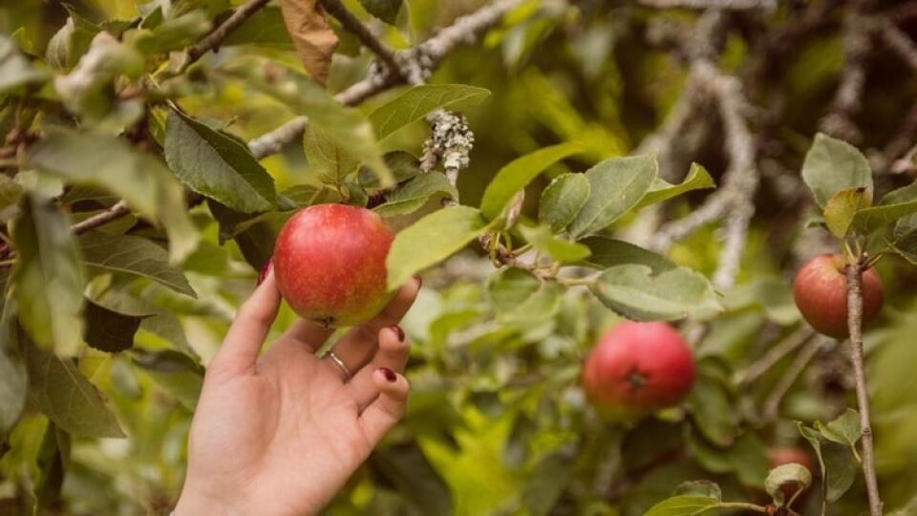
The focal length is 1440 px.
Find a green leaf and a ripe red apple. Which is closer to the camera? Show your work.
Green leaf: pixel (119, 180), depth ≈ 55.8 cm
Ripe red apple: pixel (333, 264), depth ≈ 71.5 cm
Compare the depths: 55.8 < 71.5
Closer to the camera: green leaf
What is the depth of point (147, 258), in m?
0.754
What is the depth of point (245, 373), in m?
0.808
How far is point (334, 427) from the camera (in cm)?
82.5
